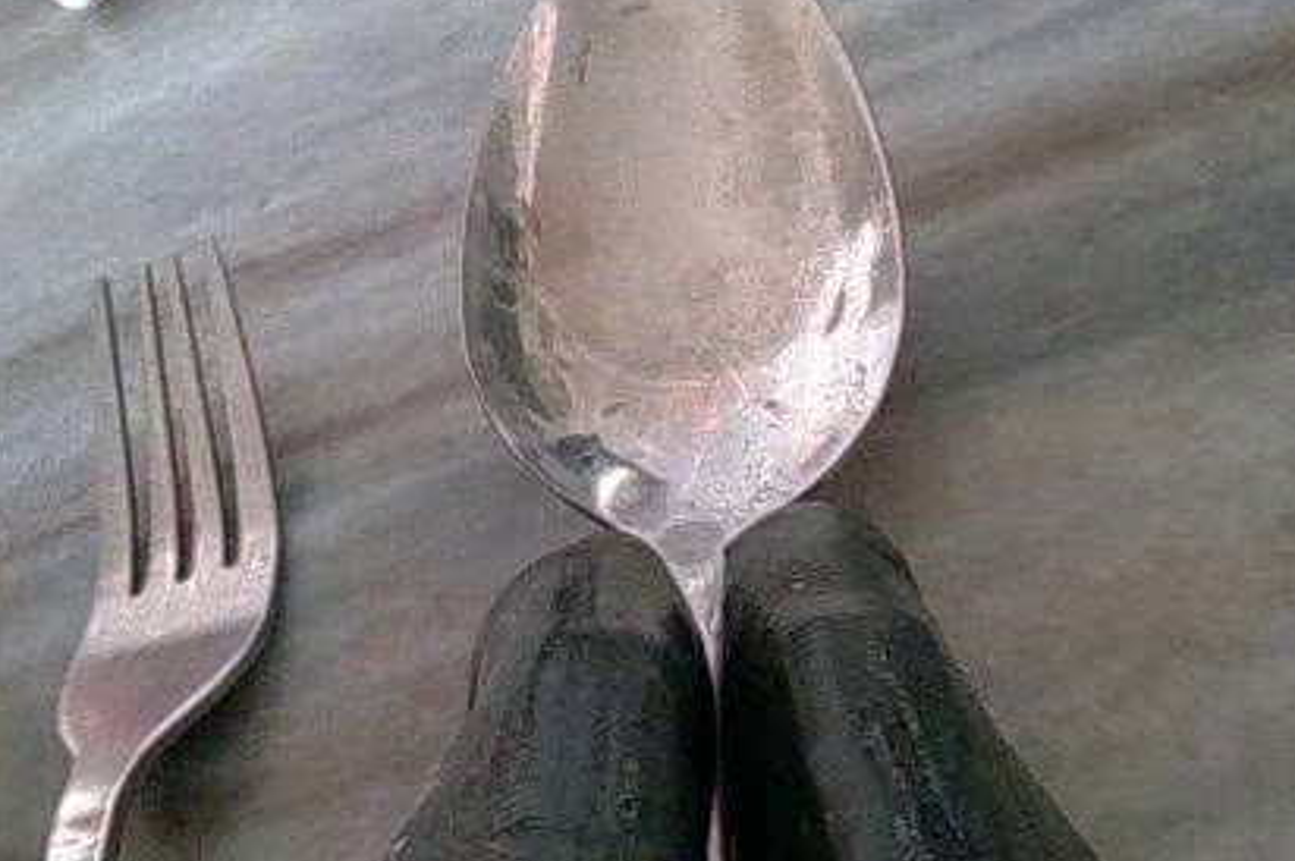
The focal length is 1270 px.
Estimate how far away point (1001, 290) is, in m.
0.121
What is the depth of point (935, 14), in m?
0.153
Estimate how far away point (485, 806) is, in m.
0.067
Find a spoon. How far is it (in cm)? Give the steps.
Pixel: (686, 265)
Endpoints: (544, 478), (818, 9)
Size in pixels = sqrt((818 - 544)^2 + (478 - 9)^2) = 543 px
Real size ≈ 5.1 cm
Depth = focal length * real size / size in pixels = 1270 * 5.1 / 543 = 11.9 cm
